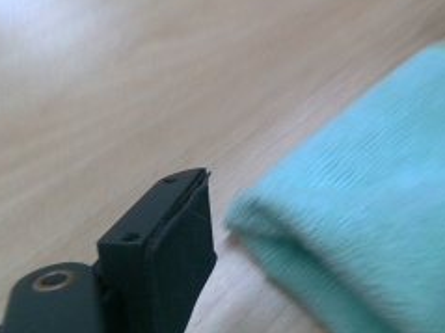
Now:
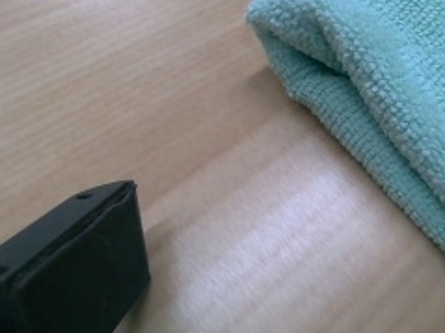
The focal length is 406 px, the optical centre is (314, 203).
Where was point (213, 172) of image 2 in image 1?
hidden
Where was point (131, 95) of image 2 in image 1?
hidden
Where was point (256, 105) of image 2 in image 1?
hidden
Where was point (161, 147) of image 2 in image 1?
hidden
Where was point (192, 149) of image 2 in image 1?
hidden
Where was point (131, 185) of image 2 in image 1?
on the gripper
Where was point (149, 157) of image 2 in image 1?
hidden
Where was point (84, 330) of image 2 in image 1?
on the gripper
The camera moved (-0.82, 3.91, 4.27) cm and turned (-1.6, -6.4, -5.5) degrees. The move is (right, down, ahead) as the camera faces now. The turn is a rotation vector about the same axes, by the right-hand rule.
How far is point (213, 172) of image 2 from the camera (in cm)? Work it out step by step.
In image 1: hidden, so can't triangulate
Estimated depth ≈ 10.7 cm
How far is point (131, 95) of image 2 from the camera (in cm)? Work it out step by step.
In image 1: hidden, so can't triangulate
Estimated depth ≈ 11.6 cm
